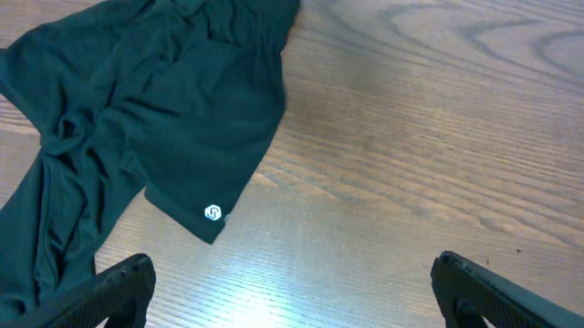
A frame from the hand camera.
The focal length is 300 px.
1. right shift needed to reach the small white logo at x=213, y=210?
no
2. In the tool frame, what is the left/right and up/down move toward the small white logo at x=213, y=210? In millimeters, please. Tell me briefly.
Shift 93 millimeters left and 126 millimeters down.
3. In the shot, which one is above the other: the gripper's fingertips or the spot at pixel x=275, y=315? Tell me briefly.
The gripper's fingertips appear above the spot at pixel x=275, y=315 in the shot.
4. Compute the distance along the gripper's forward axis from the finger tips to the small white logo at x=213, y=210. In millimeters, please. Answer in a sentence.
Moving straight along its axis, the tool tip reaches the level of the small white logo at x=213, y=210 after 213 millimeters.
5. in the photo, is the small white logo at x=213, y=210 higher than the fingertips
Yes.
